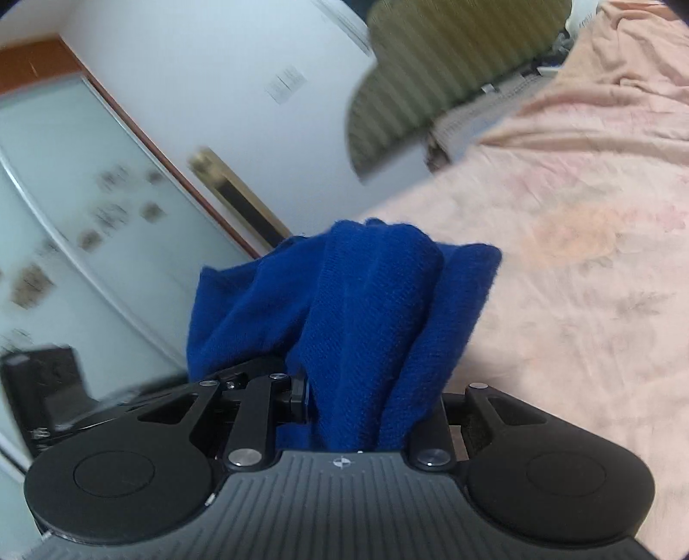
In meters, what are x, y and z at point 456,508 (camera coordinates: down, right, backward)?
(0.037, 0.020, -0.042)

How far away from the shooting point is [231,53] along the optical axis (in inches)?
44.42

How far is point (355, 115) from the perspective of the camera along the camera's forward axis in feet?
3.98

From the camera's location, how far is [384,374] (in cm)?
7.7

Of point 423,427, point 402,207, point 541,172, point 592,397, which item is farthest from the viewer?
point 402,207

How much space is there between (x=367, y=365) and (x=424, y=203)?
1.687ft

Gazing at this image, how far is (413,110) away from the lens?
116.4 centimetres

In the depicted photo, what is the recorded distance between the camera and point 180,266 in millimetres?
1350

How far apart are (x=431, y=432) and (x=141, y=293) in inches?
52.94

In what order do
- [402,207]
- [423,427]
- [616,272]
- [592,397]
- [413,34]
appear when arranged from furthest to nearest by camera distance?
1. [413,34]
2. [402,207]
3. [616,272]
4. [592,397]
5. [423,427]

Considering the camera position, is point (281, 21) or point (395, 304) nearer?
point (395, 304)

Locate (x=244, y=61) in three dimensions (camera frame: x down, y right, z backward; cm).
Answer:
(-104.6, -44.2, -115.1)

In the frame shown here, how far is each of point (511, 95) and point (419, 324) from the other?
3.604ft

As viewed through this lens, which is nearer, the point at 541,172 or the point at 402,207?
the point at 541,172

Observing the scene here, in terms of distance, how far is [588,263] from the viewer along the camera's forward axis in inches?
8.23

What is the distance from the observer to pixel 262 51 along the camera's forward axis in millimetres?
1120

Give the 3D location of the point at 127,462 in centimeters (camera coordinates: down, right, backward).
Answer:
(3.4, -4.2, -4.6)

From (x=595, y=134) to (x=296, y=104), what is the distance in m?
1.28

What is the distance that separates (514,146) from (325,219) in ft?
3.88

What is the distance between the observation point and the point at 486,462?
0.173 ft

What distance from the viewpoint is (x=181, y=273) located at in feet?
4.40

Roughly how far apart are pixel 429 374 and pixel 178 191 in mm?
1793

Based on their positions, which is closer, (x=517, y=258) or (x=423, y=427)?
(x=423, y=427)
